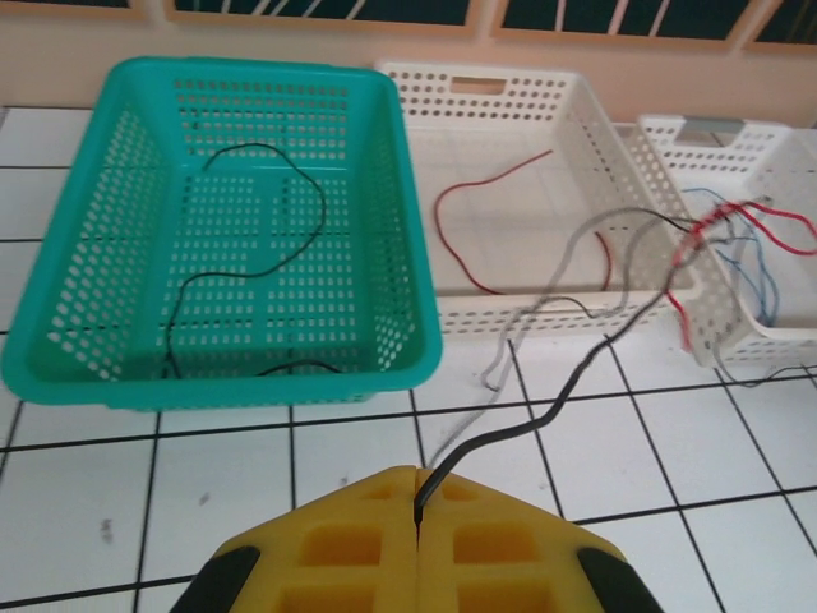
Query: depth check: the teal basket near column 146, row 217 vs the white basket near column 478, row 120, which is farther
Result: the white basket
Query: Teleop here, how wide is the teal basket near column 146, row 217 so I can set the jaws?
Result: 0.260 m
